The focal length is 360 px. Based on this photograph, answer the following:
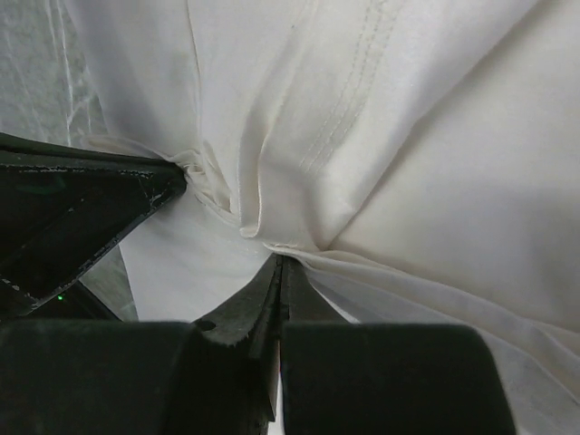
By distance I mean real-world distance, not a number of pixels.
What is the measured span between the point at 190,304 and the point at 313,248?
11.5 cm

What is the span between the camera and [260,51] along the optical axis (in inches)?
4.43

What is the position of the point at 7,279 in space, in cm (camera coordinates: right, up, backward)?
(-11.6, -2.6, -14.1)

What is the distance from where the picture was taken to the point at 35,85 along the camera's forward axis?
10.01 inches

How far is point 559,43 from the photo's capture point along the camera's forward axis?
7.7 cm

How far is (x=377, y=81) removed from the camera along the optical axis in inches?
3.76

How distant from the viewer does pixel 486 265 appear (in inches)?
4.14

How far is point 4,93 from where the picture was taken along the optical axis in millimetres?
302

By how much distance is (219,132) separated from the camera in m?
0.135

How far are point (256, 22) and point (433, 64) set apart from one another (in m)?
0.058

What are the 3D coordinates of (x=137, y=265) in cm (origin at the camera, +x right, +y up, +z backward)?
(-10.6, -3.3, -23.4)

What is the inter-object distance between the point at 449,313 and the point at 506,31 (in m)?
0.081

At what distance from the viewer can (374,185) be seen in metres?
0.114

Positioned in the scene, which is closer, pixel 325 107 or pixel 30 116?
pixel 325 107

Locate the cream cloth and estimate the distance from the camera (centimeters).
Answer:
[435, 181], 10.5 centimeters

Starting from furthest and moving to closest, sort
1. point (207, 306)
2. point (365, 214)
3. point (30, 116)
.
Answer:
point (30, 116) > point (207, 306) > point (365, 214)

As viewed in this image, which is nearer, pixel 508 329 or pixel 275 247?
pixel 508 329

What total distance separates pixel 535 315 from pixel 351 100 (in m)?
0.082
